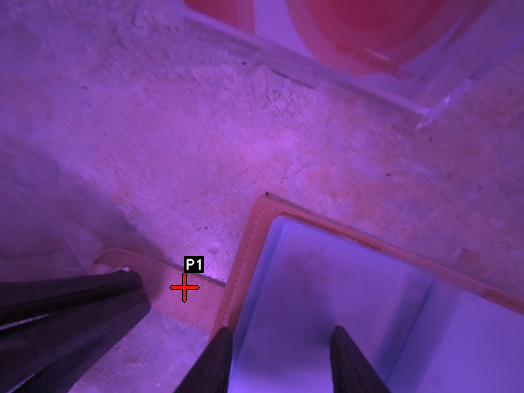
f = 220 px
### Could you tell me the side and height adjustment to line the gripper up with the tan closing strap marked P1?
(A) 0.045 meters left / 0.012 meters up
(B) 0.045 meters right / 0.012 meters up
A

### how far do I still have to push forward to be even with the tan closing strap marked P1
0.015 meters

